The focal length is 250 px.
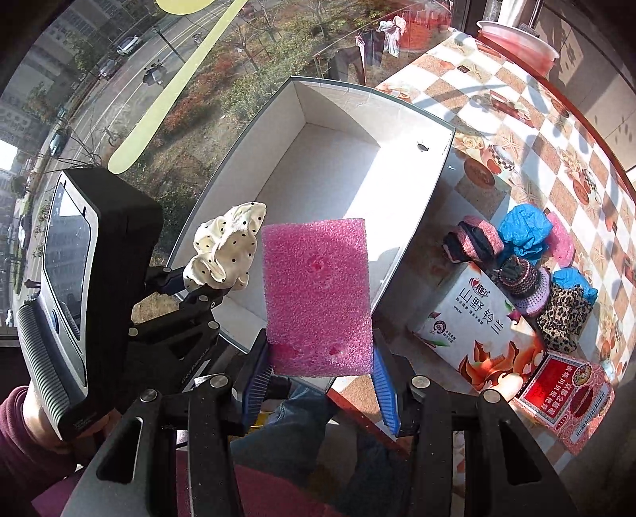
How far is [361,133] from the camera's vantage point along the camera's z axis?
0.29 metres

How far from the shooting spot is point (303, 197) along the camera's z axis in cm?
30.6

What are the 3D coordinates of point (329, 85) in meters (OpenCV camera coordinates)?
(0.010, -0.214, 0.222)

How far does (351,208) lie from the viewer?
29.3 centimetres

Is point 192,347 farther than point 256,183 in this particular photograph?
No

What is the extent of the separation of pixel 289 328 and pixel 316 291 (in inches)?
0.81

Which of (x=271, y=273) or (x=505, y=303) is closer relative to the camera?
(x=271, y=273)

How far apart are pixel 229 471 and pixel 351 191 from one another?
0.986 feet

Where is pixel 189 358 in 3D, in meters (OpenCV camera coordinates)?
(-0.073, 0.049, 0.118)

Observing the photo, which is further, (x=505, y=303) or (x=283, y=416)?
(x=283, y=416)

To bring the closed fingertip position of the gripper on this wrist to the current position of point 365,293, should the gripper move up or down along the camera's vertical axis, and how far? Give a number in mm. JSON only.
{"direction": "up", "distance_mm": 27}

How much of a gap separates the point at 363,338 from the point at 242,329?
0.553ft

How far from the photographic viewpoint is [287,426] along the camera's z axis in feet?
1.32

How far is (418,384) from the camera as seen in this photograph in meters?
0.07

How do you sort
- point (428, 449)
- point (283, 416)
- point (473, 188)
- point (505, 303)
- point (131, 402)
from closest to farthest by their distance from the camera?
point (428, 449)
point (131, 402)
point (505, 303)
point (473, 188)
point (283, 416)

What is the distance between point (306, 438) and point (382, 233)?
1.272ft

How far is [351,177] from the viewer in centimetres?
29.7

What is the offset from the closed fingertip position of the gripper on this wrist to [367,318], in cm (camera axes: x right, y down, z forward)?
(1.9, -1.6, -2.5)

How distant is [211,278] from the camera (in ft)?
0.55

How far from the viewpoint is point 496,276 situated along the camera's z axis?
0.25m

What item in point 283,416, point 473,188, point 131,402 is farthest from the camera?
point 283,416

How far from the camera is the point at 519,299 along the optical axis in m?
0.22

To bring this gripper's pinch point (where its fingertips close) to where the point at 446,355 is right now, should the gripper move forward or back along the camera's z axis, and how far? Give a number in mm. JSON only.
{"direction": "forward", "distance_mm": 74}

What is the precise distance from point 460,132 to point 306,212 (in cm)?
26.3

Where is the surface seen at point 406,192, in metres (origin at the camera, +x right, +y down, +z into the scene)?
(0.107, -0.099, 0.282)

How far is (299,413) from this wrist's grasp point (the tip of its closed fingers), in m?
0.44

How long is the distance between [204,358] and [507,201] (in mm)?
382
